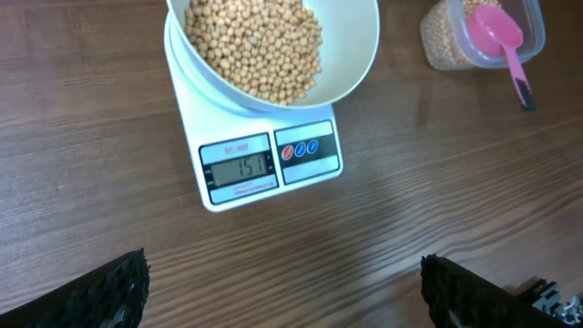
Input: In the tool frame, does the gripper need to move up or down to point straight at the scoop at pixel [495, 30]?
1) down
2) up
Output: 2)
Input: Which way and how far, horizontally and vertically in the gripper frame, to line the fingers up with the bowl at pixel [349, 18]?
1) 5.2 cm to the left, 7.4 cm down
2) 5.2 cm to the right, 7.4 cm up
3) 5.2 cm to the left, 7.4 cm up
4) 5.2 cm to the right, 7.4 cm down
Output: 2)
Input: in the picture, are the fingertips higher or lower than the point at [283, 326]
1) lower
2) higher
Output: 2)
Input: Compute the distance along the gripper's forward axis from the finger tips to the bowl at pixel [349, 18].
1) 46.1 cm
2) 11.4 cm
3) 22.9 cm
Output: 3)
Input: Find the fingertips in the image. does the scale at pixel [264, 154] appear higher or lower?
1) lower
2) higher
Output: 2)
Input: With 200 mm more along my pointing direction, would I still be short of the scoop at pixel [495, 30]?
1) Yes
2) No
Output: 1)
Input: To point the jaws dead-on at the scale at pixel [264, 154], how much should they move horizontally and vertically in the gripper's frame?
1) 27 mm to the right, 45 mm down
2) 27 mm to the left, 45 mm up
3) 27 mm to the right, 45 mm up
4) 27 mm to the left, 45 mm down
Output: 4)
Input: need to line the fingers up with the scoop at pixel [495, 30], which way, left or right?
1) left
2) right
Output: 2)
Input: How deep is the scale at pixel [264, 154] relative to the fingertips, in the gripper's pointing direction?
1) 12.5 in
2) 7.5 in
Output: 2)
